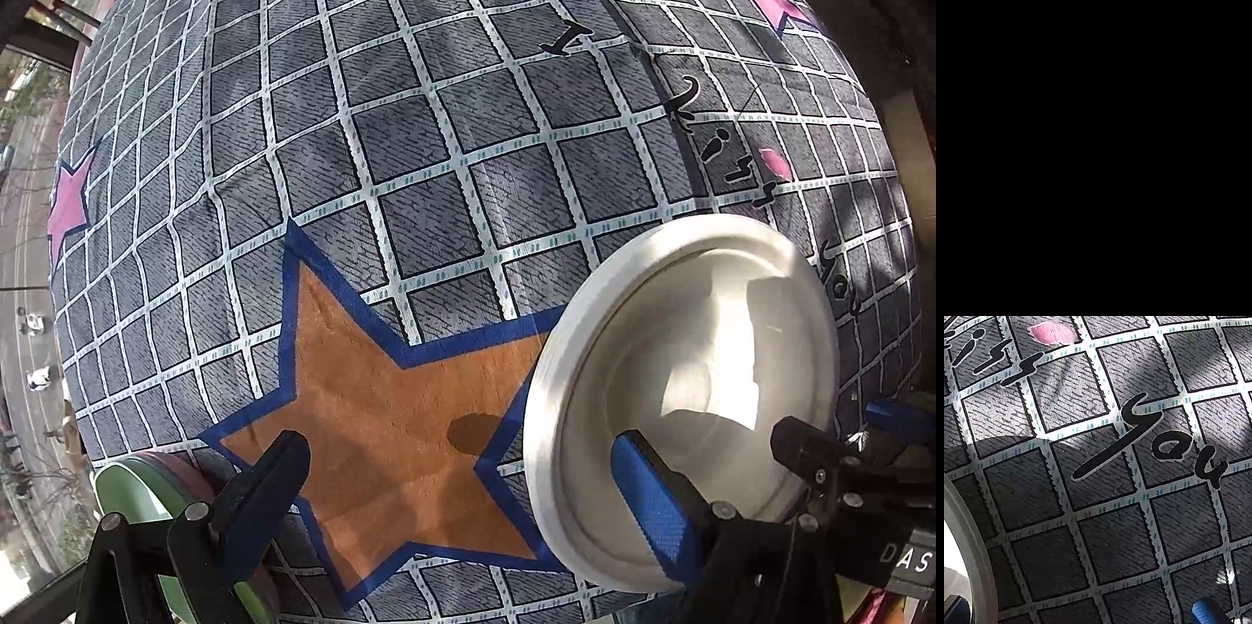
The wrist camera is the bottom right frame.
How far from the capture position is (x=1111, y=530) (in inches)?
5.57

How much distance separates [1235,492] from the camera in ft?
0.46

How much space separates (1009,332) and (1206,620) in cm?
17.6

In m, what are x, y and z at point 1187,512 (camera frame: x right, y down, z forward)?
(0.049, 0.022, 0.142)

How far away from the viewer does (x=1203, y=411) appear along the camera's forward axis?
0.463ft

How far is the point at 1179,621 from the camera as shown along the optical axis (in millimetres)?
138

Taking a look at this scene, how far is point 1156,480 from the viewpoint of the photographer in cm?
14.1

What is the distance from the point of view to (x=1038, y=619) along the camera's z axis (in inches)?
5.42

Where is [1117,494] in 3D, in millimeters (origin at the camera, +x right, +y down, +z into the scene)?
(10, 13, 141)

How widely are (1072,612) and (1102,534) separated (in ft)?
0.16

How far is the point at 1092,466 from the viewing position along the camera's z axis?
0.14 meters

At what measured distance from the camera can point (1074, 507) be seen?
0.14m

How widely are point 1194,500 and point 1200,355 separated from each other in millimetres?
85

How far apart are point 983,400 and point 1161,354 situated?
102mm

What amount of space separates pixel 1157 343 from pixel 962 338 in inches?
4.50

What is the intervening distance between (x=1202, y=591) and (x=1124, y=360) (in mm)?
139

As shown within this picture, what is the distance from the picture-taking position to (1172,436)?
0.14 metres

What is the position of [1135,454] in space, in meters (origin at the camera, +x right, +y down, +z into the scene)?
(0.020, -0.008, 0.141)
